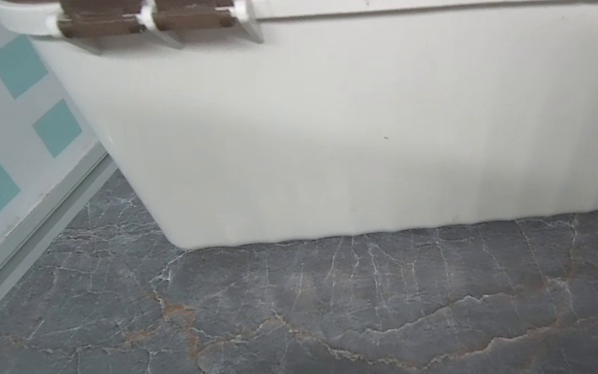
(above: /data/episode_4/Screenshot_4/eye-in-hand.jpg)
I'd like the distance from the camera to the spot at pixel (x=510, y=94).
Approximately 15.8cm
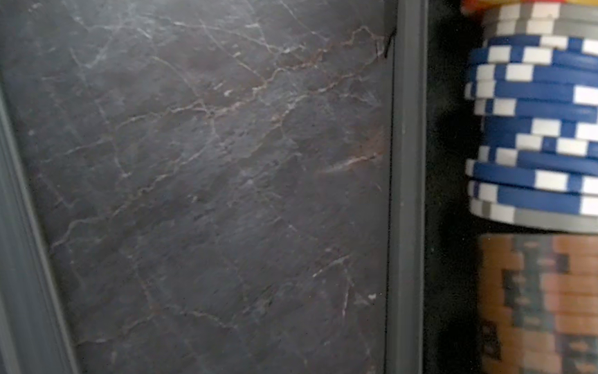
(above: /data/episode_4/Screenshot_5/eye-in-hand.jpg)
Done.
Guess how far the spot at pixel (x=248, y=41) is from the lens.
Approximately 14.7cm
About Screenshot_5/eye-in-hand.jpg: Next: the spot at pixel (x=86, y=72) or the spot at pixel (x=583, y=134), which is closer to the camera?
The spot at pixel (x=583, y=134)
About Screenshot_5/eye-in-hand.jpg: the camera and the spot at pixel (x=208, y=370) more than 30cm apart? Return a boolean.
False
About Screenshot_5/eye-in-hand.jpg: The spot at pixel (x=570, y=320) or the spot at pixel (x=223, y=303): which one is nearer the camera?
The spot at pixel (x=570, y=320)
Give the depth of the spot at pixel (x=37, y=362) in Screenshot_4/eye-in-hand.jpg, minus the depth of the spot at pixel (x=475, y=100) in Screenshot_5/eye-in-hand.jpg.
13.8cm
